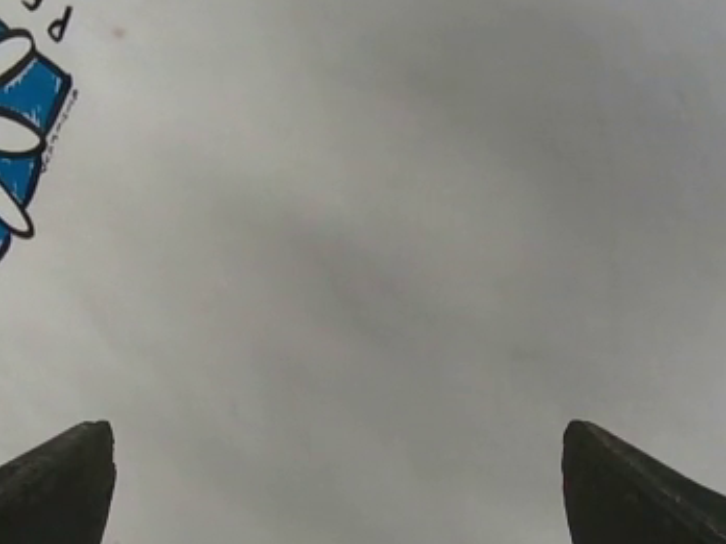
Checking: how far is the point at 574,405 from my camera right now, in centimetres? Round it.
21 cm
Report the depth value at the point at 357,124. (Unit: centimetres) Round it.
21 cm
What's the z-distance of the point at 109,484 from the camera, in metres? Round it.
0.14 m
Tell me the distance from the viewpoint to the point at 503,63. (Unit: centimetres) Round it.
20 cm
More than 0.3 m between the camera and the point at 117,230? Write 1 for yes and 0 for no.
0
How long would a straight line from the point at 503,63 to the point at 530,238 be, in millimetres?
42 mm
